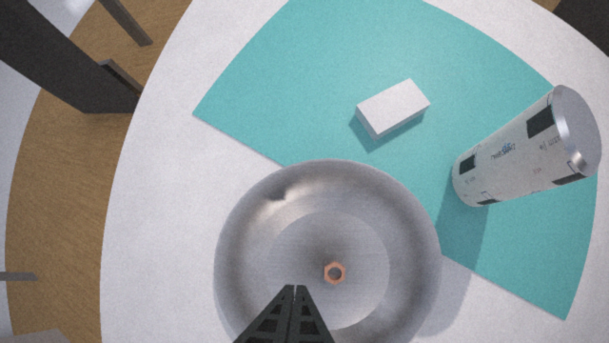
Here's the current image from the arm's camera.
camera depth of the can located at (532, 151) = 4 inches
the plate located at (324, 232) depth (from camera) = 8 inches
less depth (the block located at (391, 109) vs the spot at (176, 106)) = The block located at (391, 109)
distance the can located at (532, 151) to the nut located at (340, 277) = 6 inches
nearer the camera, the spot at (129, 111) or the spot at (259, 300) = The spot at (259, 300)
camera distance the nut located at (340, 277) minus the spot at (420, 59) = -2 inches
